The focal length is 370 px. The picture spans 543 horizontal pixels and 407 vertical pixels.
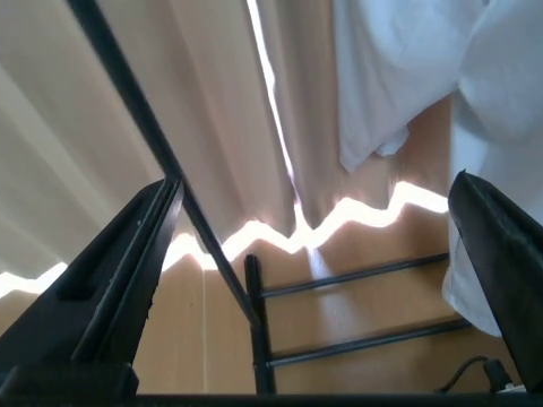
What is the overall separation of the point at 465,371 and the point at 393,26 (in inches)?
26.71

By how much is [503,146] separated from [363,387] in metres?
0.57

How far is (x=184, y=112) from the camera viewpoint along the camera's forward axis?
62.9 cm

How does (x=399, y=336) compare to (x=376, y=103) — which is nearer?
(x=376, y=103)

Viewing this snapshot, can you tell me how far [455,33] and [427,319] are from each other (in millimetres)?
618

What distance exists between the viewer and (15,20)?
48.7cm

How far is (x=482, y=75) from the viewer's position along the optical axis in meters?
0.36

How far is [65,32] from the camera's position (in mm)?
507

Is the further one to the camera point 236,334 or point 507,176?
point 236,334

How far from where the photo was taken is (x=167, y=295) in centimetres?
93.1

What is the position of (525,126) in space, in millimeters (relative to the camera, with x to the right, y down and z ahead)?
(247, -75, 349)

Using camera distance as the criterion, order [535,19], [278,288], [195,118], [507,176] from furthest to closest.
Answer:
[278,288], [195,118], [507,176], [535,19]

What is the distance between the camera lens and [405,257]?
872 millimetres

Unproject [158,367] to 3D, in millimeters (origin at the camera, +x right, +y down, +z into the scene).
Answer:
(-247, 364, 828)

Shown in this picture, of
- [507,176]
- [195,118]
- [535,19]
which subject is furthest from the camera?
[195,118]

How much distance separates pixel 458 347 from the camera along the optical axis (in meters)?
0.75

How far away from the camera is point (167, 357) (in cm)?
83.7

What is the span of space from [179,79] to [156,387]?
640 mm

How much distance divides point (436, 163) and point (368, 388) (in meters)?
0.49

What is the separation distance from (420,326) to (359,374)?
167 mm

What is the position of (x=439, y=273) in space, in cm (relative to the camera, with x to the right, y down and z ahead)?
(39.1, 16.2, 84.4)

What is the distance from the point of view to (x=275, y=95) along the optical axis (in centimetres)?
65.2

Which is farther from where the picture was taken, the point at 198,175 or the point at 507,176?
the point at 198,175
